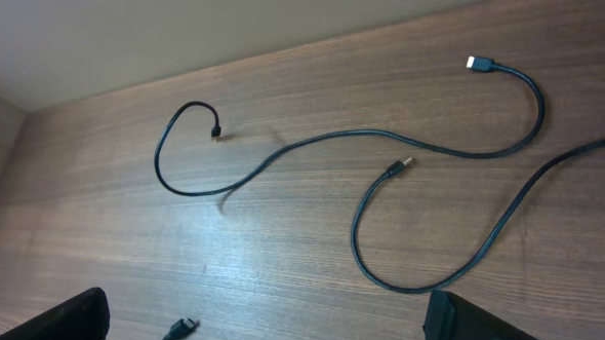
Input: Does the TCP fall short of the small plug at (480, 65) after 23 cm along its heading? (Y/N)
Output: Y
Input: What planar nudge makes the fingers point straight at the small plug at (480, 65)? (in centimeters)
Output: Needs 24.9 cm right and 3.7 cm up to point at the small plug at (480, 65).
